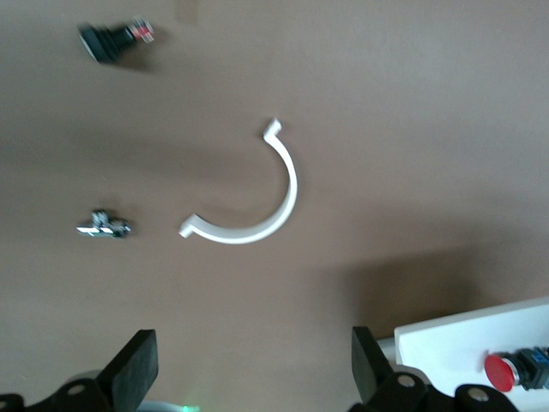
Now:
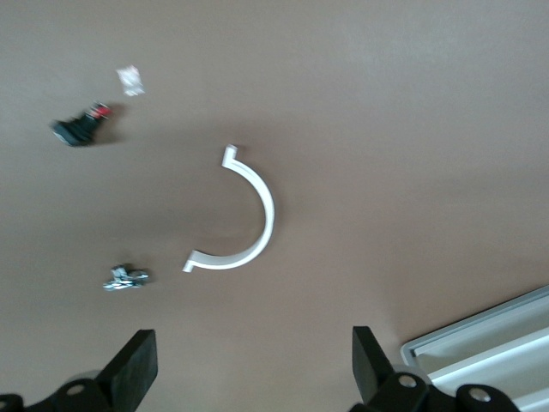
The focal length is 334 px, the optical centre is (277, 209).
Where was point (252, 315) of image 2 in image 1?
[231, 292]
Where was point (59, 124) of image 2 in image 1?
[90, 29]
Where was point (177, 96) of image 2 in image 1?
[235, 45]
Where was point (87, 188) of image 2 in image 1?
[88, 113]
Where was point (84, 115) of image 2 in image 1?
[123, 29]
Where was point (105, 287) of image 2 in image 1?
[79, 230]
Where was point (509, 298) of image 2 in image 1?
hidden
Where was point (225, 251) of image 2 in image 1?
[228, 224]
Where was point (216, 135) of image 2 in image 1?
[263, 102]
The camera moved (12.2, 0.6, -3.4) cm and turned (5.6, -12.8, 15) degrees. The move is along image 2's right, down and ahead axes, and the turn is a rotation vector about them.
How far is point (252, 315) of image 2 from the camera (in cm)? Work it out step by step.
In image 1: (231, 292)
Lens distortion: small
Without the rotation = (231, 292) rotated by (-5.6, 12.8, -15) degrees = (333, 327)
Shift in x = 333 - 252 = 81 px
Pixels from centre = 333 - 277 = 56 px
Depth = (focal length · move right - pixels from centre · move ahead) / shift = (334 · 12.2 - 56 · (-3.4)) / 81 = (4074.8 - (-190.4)) / 81 = 4265.2 / 81 = 52.7 cm
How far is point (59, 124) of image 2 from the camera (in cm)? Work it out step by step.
In image 1: (90, 29)
Lens distortion: small
Without the rotation = (90, 29) rotated by (-5.6, 12.8, -15) degrees = (153, 122)
Shift in x = 153 - 59 = 94 px
Pixels from centre = 153 - 277 = -124 px
Depth = (focal length · move right - pixels from centre · move ahead) / shift = (334 · 12.2 - (-124) · (-3.4)) / 94 = (4074.8 - 421.6) / 94 = 3653.2 / 94 = 38.9 cm
